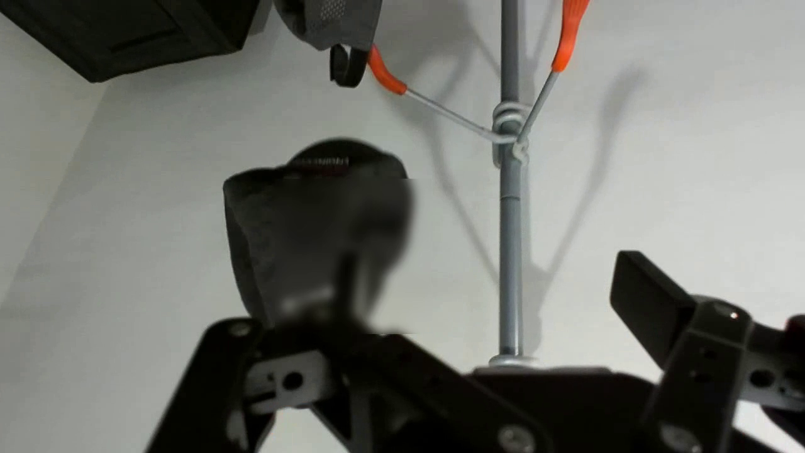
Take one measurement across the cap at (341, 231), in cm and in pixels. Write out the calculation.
Real span ≈ 13.0 cm
Edge pixels: (227, 233), (409, 231)
Apparent span = sqrt((409 - 227)^2 + (233 - 231)^2) = 182 px
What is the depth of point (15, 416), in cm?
98.1
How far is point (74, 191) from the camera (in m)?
1.26
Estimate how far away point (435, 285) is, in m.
0.77
